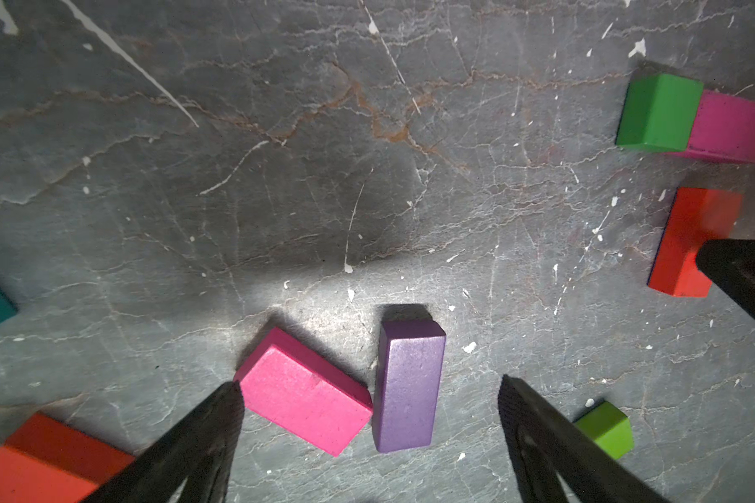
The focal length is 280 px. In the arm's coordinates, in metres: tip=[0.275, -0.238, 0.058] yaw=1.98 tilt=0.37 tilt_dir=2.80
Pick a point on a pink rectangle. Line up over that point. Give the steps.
Pink rectangle: at (295, 388)
Going straight down, the gripper lands at: (348, 333)
Offset right in the image: about -0.026 m
Offset up in the image: about -0.014 m
Image right, in the arm's axes = (cos(yaw), sin(yaw)) = (cos(1.98), sin(1.98)) = (-0.398, 0.917)
Image up, in the arm's axes = (-sin(yaw), cos(yaw)) = (-0.917, -0.398)
Move = offset right * image right + offset up * image up = -0.026 * (-0.398, 0.917) + (-0.014) * (-0.917, -0.398) = (0.023, -0.018) m
Target = tip + move = (0.275, -0.238) + (0.023, -0.018) = (0.298, -0.256) m
Length of the move = sqrt(0.023^2 + (-0.018)^2) = 0.029 m
Lined up to begin with (within 0.02 m)? 0.029 >= 0.02, so no
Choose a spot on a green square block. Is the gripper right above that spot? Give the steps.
Green square block: at (662, 102)
Going straight down, the gripper lands at: (348, 333)
Offset right in the image: about 0.145 m
Offset up in the image: about 0.102 m
Image right, in the arm's axes = (cos(yaw), sin(yaw)) = (cos(1.98), sin(1.98)) = (-0.398, 0.917)
Image up, in the arm's axes = (-sin(yaw), cos(yaw)) = (-0.917, -0.398)
Move = offset right * image right + offset up * image up = 0.145 * (-0.398, 0.917) + 0.102 * (-0.917, -0.398) = (-0.151, 0.092) m
Target = tip + move = (0.275, -0.238) + (-0.151, 0.092) = (0.124, -0.146) m
Length of the move = sqrt((-0.151)^2 + 0.092^2) = 0.177 m
Lined up (within 0.02 m)? 0.177 >= 0.02, so no
